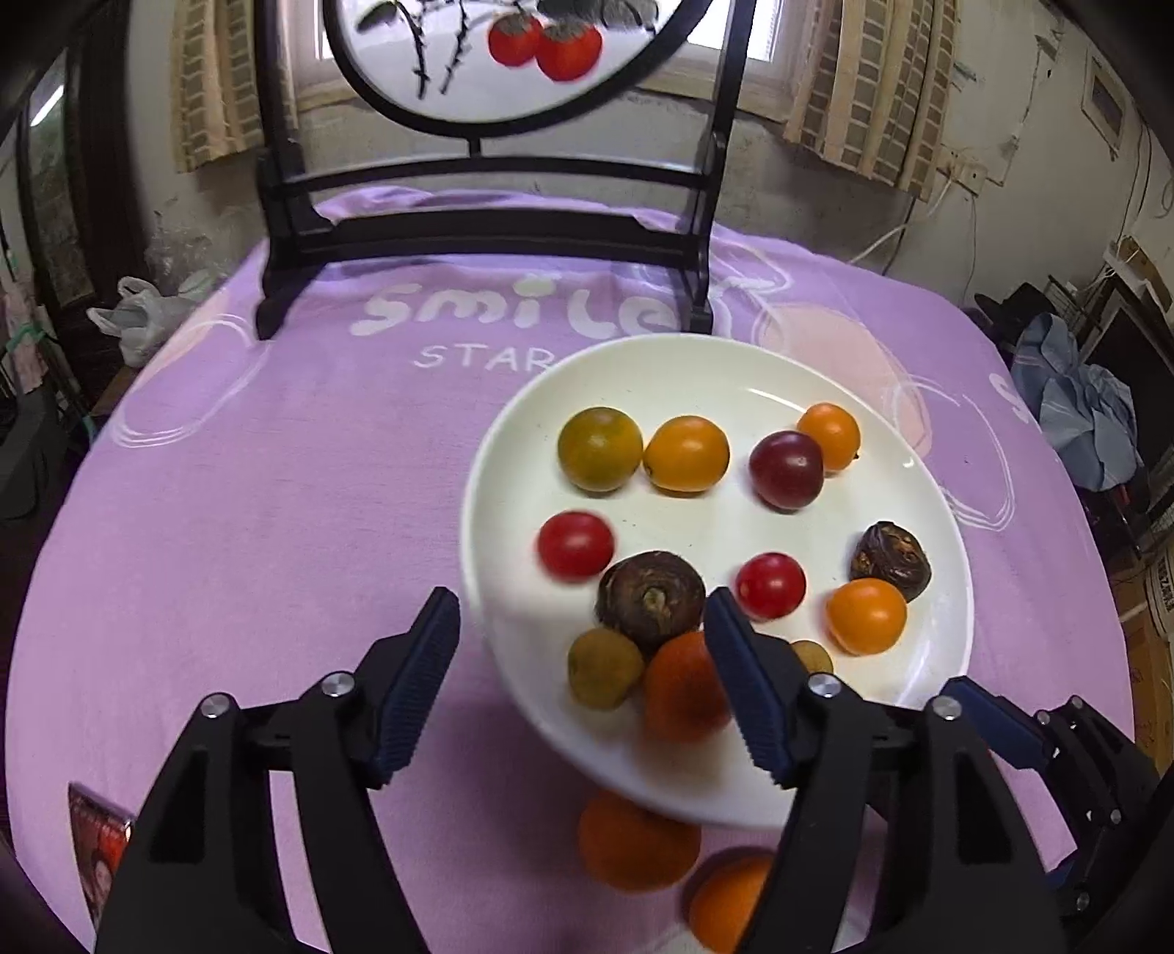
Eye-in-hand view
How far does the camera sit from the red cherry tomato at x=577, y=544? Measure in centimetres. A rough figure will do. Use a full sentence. The red cherry tomato at x=577, y=544 sits 17 centimetres from the camera.
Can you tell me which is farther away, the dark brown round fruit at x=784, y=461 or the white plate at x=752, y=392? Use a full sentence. Comparing the dark brown round fruit at x=784, y=461 with the white plate at x=752, y=392, the object at greater depth is the white plate.
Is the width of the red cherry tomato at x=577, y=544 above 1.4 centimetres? yep
